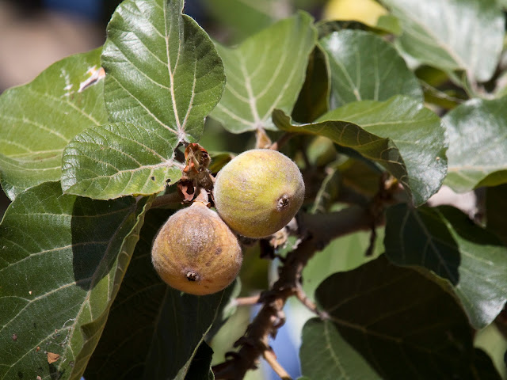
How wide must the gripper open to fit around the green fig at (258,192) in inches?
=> 1.2 inches
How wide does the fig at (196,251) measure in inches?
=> 1.2 inches
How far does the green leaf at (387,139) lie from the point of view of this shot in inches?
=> 13.4 inches
